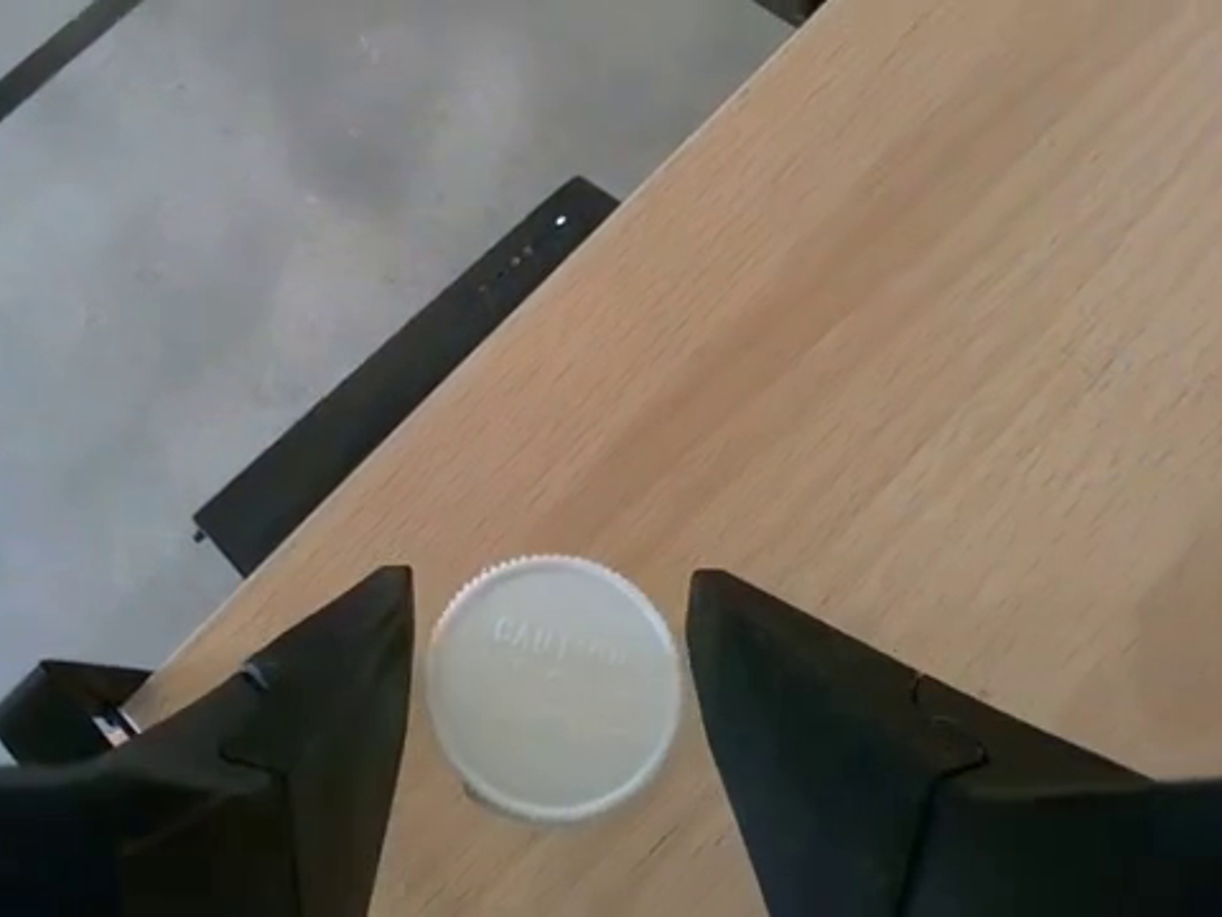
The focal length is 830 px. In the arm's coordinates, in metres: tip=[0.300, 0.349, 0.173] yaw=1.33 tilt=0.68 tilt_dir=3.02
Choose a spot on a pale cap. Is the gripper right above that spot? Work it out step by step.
Pale cap: at (556, 689)
Going straight down, the gripper lands at: (567, 609)
Gap right in the picture: about -0.001 m
Gap up in the picture: about -0.012 m
Picture right, in the arm's axes = (cos(yaw), sin(yaw)) = (cos(1.33), sin(1.33)) = (0.238, 0.971)
Picture up, in the arm's axes = (-sin(yaw), cos(yaw)) = (-0.971, 0.238)
Move = gap right * picture right + gap up * picture up = -0.001 * (0.238, 0.971) + (-0.012) * (-0.971, 0.238) = (0.011, -0.004) m
Goal = tip + move = (0.300, 0.349) + (0.011, -0.004) = (0.311, 0.345) m
Distance to move = sqrt(0.011^2 + (-0.004)^2) = 0.012 m
Lined up (within 0.02 m)? 0.012 < 0.02, so yes
